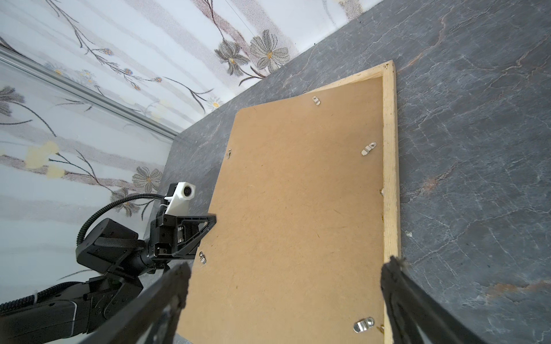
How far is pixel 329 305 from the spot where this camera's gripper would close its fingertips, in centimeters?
18.7

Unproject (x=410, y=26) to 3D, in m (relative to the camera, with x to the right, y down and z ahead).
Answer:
(0.203, -0.208, 0.310)

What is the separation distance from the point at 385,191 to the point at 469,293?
0.364ft

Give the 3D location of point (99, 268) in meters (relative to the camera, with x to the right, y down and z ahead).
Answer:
(-0.301, 0.158, 0.317)

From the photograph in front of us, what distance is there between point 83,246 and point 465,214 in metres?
0.529

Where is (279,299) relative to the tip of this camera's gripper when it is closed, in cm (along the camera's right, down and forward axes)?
(-0.4, 12.7, 17.9)

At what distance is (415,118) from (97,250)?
51.3 centimetres

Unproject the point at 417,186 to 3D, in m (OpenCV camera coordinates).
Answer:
(0.160, 0.024, 0.232)

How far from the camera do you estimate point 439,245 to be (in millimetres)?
203

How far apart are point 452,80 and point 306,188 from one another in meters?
0.232

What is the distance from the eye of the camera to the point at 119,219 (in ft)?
2.260

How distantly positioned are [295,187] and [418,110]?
0.201 meters

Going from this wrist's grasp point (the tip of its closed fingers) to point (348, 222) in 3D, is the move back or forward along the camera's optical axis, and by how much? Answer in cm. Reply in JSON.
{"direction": "forward", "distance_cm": 16.1}

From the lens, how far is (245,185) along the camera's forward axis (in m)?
0.404

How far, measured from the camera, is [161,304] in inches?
2.99

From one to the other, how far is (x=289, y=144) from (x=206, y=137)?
390 mm

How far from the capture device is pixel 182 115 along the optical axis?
2.520 feet

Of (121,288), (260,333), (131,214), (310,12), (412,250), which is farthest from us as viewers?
(131,214)

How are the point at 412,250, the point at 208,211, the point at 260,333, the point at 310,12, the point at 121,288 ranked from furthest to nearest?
the point at 208,211 → the point at 310,12 → the point at 121,288 → the point at 260,333 → the point at 412,250

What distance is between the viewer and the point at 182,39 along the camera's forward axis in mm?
507

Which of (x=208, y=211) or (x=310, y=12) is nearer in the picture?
(x=310, y=12)

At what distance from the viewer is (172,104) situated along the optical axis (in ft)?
2.352

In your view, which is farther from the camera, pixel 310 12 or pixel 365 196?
pixel 310 12

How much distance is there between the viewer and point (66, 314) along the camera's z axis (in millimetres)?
276

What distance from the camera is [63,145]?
2.028ft

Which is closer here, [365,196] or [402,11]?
[365,196]

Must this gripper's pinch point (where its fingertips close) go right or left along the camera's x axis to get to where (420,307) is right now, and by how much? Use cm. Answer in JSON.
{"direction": "right", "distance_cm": 5.0}
